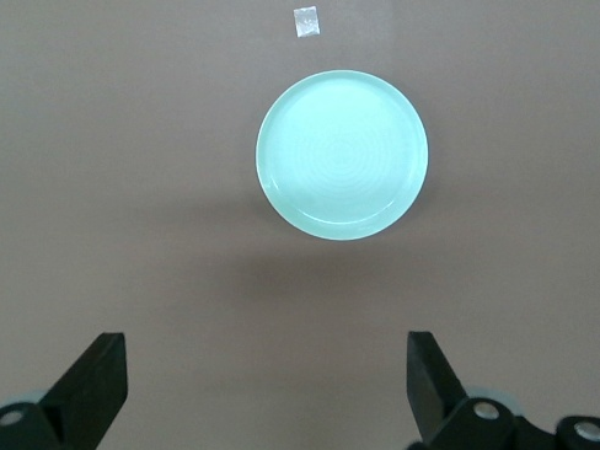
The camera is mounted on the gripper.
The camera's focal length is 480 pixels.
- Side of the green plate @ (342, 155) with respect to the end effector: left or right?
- Right.
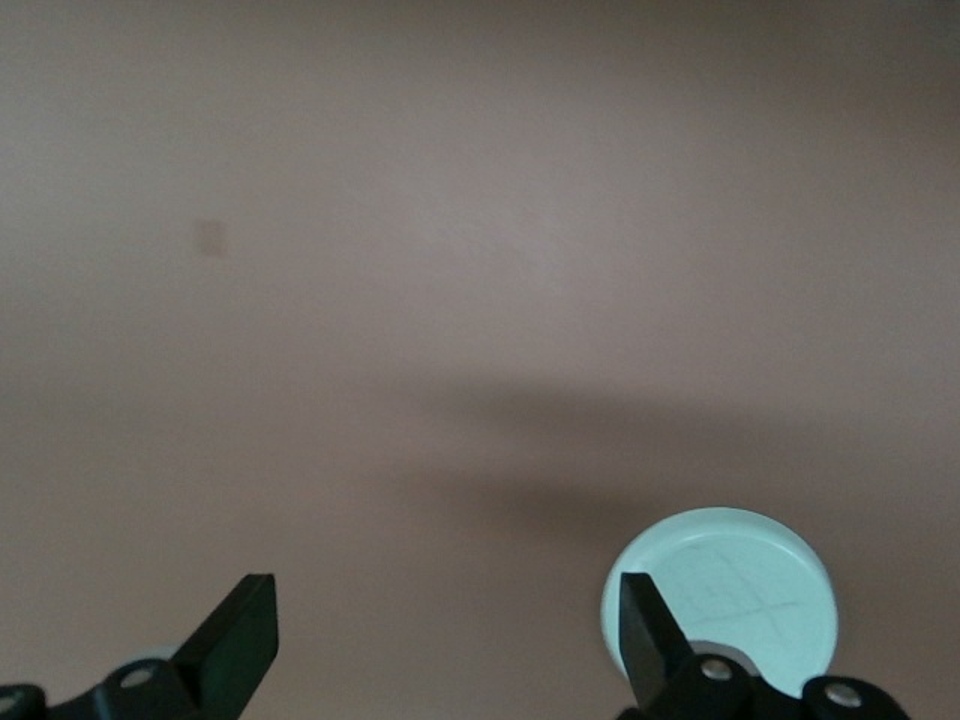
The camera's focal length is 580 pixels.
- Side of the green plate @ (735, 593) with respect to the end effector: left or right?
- Right.
